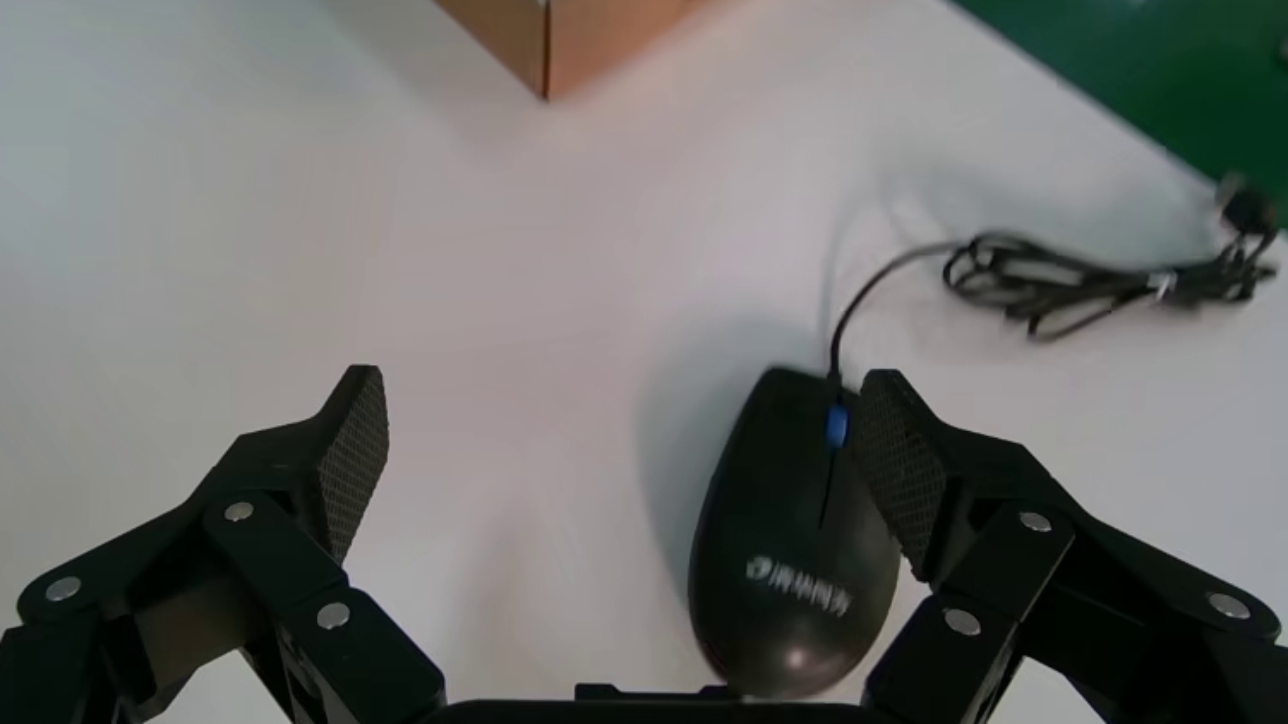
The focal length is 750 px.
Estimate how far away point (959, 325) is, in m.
0.303
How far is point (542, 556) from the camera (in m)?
0.250
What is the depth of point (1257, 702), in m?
0.072
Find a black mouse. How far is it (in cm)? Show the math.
Position in the image: (796, 551)
Endpoints: (702, 515), (897, 564)
Size in pixels = sqrt((897 - 702)^2 + (564 - 515)^2) = 201 px
Actual size ≈ 6.1 cm
Depth = focal length * actual size / size in pixels = 750 * 6.1 / 201 = 22.8 cm
